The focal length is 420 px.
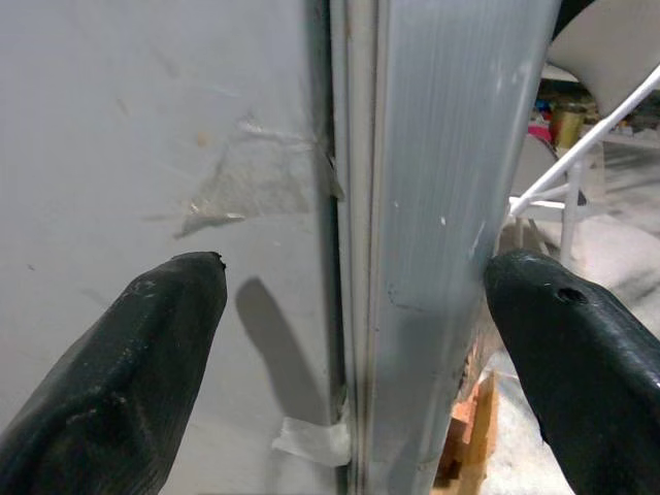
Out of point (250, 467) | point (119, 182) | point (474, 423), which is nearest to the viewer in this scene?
point (119, 182)

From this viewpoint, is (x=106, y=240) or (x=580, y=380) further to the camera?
(x=106, y=240)

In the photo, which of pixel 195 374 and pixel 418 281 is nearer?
pixel 195 374

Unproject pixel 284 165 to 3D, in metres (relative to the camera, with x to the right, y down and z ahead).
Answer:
(-0.012, -0.020, 0.101)

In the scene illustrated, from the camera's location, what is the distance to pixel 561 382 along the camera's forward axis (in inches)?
2.78

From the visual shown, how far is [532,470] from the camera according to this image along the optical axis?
790mm

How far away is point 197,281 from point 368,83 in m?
0.053

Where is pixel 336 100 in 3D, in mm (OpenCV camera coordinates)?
(1, -30, 87)

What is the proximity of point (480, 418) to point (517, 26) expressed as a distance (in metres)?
0.873

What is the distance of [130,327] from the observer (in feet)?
0.215

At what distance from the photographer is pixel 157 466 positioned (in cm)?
6.7

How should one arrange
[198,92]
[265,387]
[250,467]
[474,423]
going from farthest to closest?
[474,423] > [250,467] > [265,387] > [198,92]

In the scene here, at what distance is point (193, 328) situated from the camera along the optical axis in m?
0.081

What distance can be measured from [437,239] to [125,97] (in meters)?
0.082

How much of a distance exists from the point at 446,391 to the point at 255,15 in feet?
0.397

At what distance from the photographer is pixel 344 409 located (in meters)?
0.167

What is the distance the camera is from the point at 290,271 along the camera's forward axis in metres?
0.122

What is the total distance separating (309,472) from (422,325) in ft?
0.414

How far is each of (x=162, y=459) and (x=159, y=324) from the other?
0.072 feet

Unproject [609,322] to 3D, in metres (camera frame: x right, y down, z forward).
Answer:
(0.044, 0.012, 0.066)

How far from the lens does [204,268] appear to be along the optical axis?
97mm

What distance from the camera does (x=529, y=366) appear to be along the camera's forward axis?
81mm
